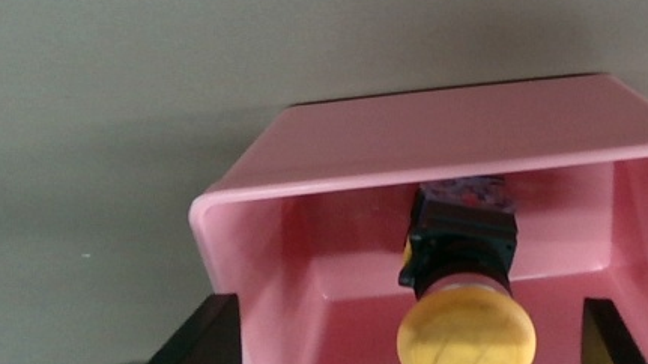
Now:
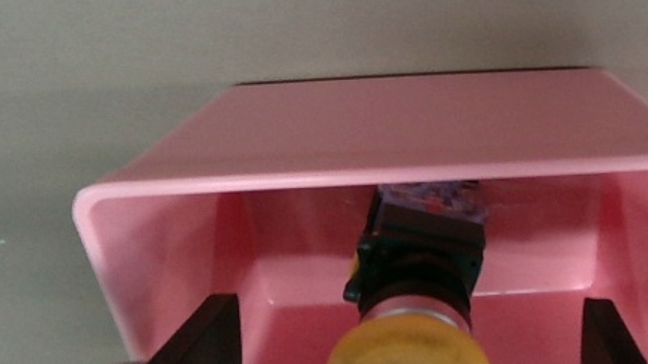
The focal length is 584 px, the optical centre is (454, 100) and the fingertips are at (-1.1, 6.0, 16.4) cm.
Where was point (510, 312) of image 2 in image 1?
[541, 292]
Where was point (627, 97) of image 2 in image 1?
[630, 96]
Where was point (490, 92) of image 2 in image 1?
[513, 99]
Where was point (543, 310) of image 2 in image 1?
[569, 289]
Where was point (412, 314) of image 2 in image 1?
[465, 287]
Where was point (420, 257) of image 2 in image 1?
[464, 244]
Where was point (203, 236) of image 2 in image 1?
[274, 238]
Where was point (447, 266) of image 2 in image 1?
[487, 250]
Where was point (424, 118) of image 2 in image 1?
[460, 125]
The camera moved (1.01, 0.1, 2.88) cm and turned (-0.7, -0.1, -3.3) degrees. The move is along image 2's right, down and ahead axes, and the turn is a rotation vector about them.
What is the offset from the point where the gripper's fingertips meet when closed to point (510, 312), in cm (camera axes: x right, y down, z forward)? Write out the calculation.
In image 1: (541, 292)
Lens distortion: small
Without the rotation = (541, 292) rotated by (0.7, 0.1, 3.3) degrees = (531, 289)
Disparity in y = 289 - 312 = -23 px
Pixels from centre = 289 - 100 = 189 px
Depth = (focal length * move down - pixels from centre * move ahead) / disparity = (584 * 0.1 - 189 * 2.88) / (-23) = (58.4 - 544.32) / (-23) = -485.92 / (-23) = 21.1 cm
Right of the camera = (x - centre x) * depth / focal length = (510 - 454) * 21.1 / 584 = 2.0 cm
Down from the camera = (y - centre y) * depth / focal length = (312 - 100) * 21.1 / 584 = 7.7 cm
From the fingertips = (right, down, depth) - fingertips = (2.0, 7.7, 21.1) - (-1.1, 6.0, 16.4) = (3.1, 1.7, 4.7) cm
Between the fingers? no
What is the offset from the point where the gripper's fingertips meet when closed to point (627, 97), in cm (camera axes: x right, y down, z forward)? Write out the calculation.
In image 1: (630, 96)
Lens distortion: small
Without the rotation = (630, 96) rotated by (0.7, 0.1, 3.3) degrees = (631, 99)
Disparity in x = 631 - 627 = 4 px, too small to triangulate
Estimated depth ≈ 16.5 cm
Right of the camera = (x - centre x) * depth / focal length = (627 - 454) * 16.5 / 584 = 4.9 cm
Down from the camera = (y - centre y) * depth / focal length = (97 - 100) * 16.5 / 584 = -0.1 cm
From the fingertips = (right, down, depth) - fingertips = (4.9, -0.1, 16.5) - (-1.1, 6.0, 16.4) = (6.0, -6.1, 0.1) cm
Between the fingers? no
